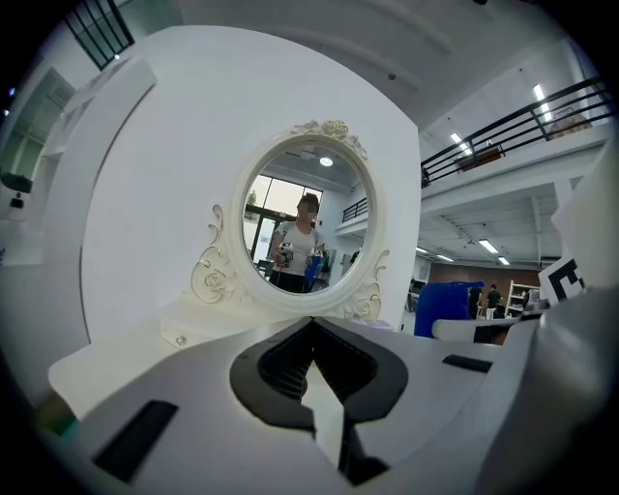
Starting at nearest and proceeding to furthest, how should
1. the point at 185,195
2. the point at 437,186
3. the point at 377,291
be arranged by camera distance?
the point at 185,195, the point at 377,291, the point at 437,186

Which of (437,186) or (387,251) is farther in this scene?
(437,186)

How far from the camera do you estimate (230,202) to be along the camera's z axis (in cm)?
39.8

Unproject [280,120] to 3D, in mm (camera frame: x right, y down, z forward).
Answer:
(-109, -456, 430)

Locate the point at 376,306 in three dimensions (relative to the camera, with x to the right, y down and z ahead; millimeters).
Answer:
(242, 227, 489)

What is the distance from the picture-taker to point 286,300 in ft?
1.457

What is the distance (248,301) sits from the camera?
1.363ft

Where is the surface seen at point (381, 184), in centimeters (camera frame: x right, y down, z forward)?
(27.1, -23.6, 50.6)

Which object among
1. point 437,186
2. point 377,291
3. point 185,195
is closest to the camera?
point 185,195

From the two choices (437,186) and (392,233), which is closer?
(392,233)

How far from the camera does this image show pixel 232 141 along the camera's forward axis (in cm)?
40.4

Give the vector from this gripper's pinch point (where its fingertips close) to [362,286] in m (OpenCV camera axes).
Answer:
(0.169, 0.090, 0.371)

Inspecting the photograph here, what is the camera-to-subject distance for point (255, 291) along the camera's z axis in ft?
1.372

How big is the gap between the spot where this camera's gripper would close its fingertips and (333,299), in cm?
38.0

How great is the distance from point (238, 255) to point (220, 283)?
10.5cm

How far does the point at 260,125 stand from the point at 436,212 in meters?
3.155

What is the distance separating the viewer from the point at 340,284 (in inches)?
18.88

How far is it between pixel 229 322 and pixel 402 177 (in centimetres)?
88.8

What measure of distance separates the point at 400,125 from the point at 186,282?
1219 millimetres

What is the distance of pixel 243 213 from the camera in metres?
0.423

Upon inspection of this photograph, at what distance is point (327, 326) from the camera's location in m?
0.091

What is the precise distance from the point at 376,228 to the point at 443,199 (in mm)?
2690

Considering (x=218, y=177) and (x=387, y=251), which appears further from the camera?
(x=387, y=251)

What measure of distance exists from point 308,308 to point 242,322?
215 millimetres

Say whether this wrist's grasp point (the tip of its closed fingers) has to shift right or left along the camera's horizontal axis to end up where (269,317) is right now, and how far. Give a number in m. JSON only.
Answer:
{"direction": "left", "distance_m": 0.140}

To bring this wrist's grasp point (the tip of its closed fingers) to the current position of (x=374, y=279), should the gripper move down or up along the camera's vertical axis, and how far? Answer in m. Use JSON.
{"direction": "down", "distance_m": 0.071}

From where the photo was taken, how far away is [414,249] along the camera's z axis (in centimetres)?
58.1
